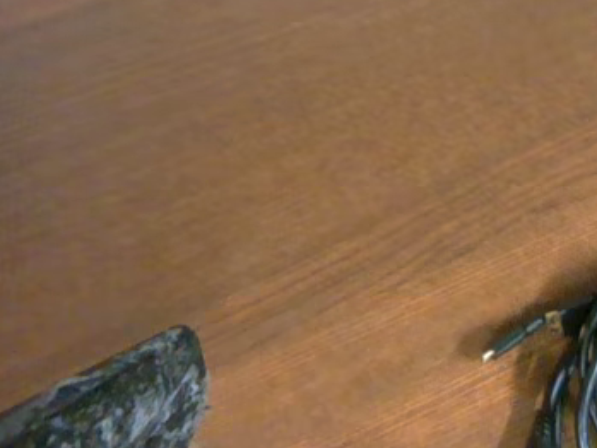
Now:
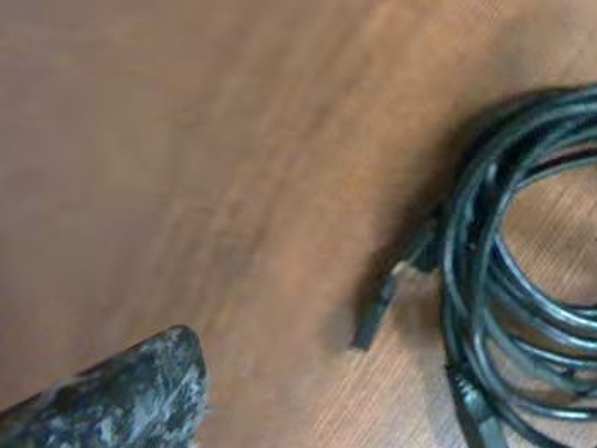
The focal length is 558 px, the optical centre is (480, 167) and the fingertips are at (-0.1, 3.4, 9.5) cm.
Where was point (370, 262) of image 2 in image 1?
[525, 308]
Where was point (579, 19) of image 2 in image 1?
out of view
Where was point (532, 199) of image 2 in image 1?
out of view
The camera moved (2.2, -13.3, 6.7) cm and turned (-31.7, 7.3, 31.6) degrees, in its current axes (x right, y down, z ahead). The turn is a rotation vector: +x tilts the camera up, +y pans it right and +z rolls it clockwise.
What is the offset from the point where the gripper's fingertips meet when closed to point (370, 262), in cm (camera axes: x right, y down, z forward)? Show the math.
In image 1: (525, 308)
Lens distortion: small
With the camera's turn undone = (525, 308) rotated by (31.7, -7.3, -31.6) degrees = (438, -19)
Parallax in y = -19 - 262 = -281 px
Pixels from centre = -19 - 167 = -186 px
Depth = (focal length * move down - pixels from centre * move ahead) / parallax = (558 * (-13.3) - (-186) * 6.7) / (-281) = (-7421.4 - (-1246.2)) / (-281) = -6175.2 / (-281) = 22.0 cm
Right of the camera = (x - centre x) * depth / focal length = (370 - 480) * 22.0 / 558 = -4.3 cm
Down from the camera = (y - centre y) * depth / focal length = (262 - 167) * 22.0 / 558 = 3.7 cm
From the fingertips = (right, down, depth) - fingertips = (-4.3, 3.7, 22.0) - (-0.1, 3.4, 9.5) = (-4.2, 0.3, 12.5) cm
Is that point where the fingertips would close? no
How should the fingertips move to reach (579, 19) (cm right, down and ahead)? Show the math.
In image 1: out of view, so can't triangulate
Depth by eye ~ 21.1 cm
Right of the camera = (x - centre x) * depth / focal length = (579 - 480) * 21.1 / 558 = 3.7 cm
Down from the camera = (y - centre y) * depth / focal length = (19 - 167) * 21.1 / 558 = -5.6 cm
From the fingertips = (right, down, depth) - fingertips = (3.7, -5.6, 21.1) - (-0.1, 3.4, 9.5) = (3.8, -9.0, 11.6) cm
Is that point where the fingertips would close? no
